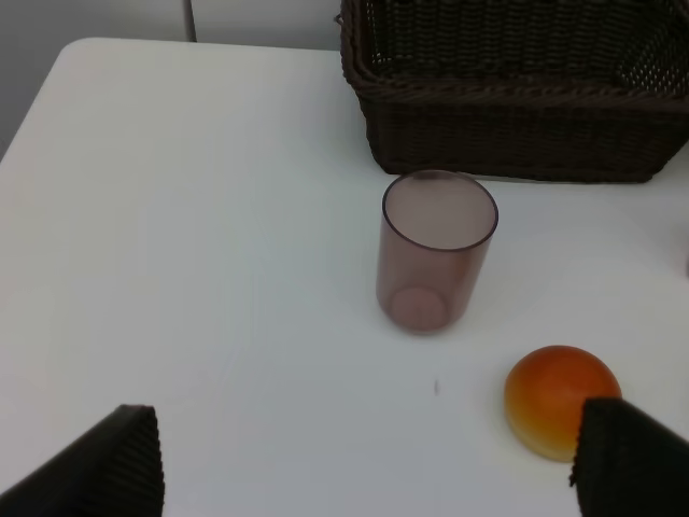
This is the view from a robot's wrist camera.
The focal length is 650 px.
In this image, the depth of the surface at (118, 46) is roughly 67.1 cm.
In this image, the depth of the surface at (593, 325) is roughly 47.0 cm.
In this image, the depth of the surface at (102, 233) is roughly 50.6 cm.
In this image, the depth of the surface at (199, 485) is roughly 38.4 cm.
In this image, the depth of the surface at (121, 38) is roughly 71.0 cm.
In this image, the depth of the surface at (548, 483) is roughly 39.4 cm.
